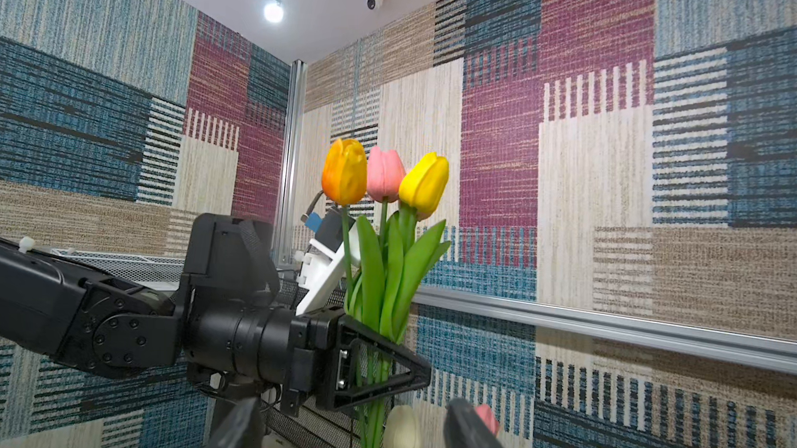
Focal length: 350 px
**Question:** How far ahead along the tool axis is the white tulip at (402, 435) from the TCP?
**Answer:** 137 mm ahead.

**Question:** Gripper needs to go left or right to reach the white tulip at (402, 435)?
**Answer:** Right, as far as I can tell.

